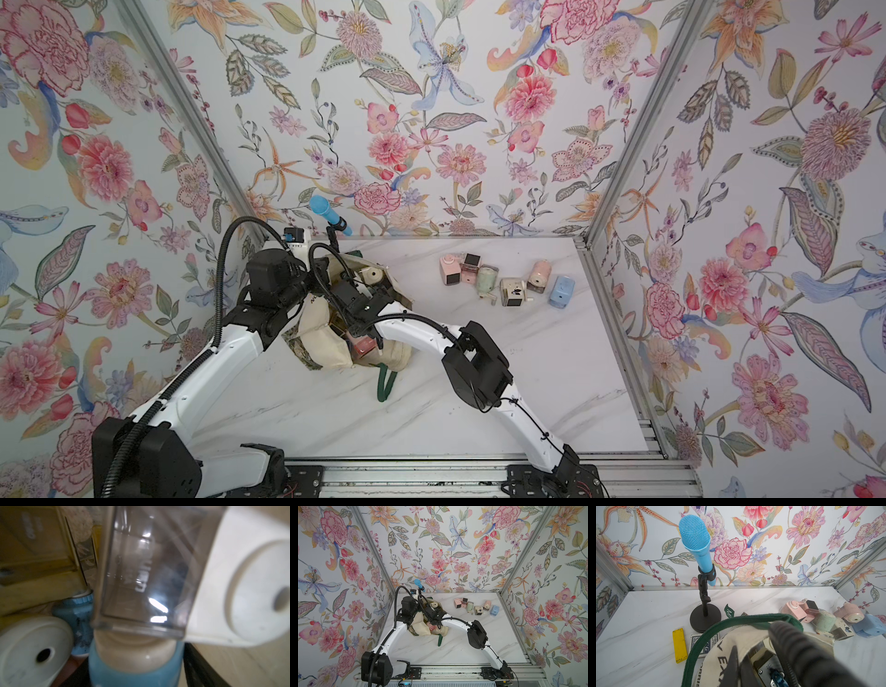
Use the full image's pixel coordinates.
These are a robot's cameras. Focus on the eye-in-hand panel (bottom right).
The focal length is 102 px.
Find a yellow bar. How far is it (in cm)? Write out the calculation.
Position in the image: (679, 644)
Edge pixels: (677, 629), (682, 661)
Size in pixels = sqrt((682 - 677)^2 + (661 - 629)^2) = 32 px
Real size ≈ 9.2 cm
Depth = focal length * real size / size in pixels = 102 * 9.2 / 32 = 29.3 cm
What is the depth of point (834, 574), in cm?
63.3
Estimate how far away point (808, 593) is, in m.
0.582
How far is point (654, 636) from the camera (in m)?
0.319
